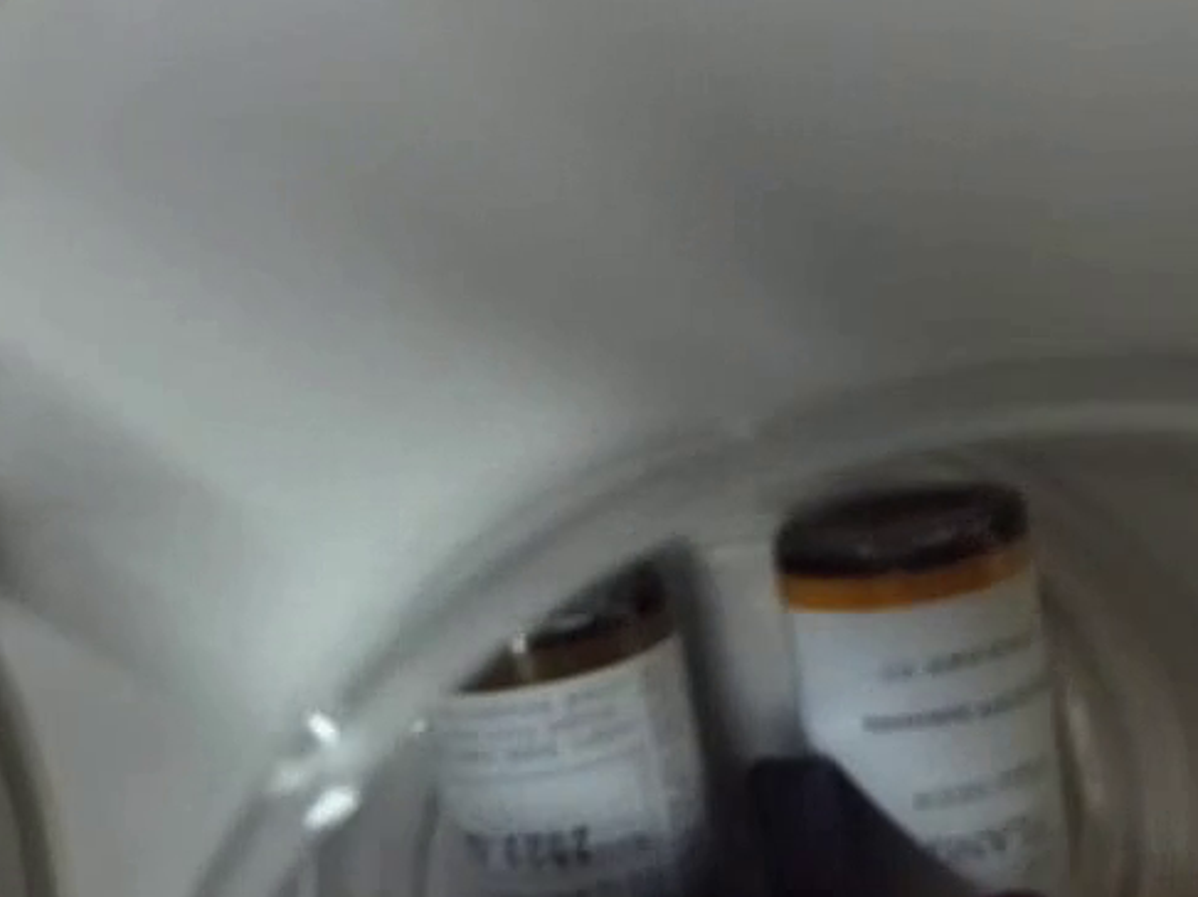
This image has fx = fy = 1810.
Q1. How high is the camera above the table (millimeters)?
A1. ~174 mm.

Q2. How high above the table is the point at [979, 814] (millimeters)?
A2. ~27 mm.

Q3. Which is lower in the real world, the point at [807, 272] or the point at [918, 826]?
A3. The point at [807, 272].

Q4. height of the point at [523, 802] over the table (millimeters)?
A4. ~18 mm.

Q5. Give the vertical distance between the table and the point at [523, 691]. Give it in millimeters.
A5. ~17 mm.

